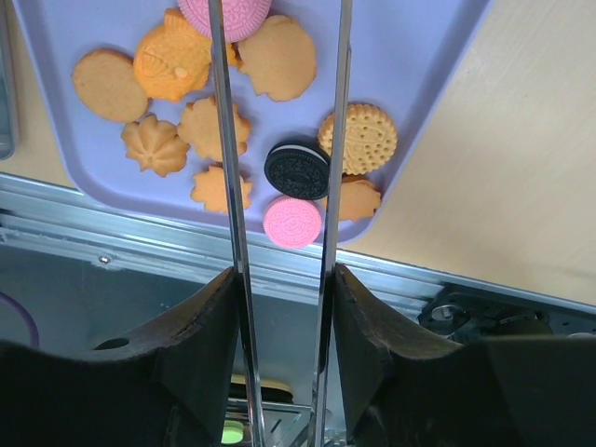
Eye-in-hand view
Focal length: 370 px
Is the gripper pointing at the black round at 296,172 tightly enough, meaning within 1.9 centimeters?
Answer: No
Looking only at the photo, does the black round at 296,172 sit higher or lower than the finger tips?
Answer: Higher
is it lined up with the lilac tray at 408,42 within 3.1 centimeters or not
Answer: No
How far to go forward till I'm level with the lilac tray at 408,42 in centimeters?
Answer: 12
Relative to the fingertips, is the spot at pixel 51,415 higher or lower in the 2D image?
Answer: Lower
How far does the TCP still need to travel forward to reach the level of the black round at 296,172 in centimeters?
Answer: 10
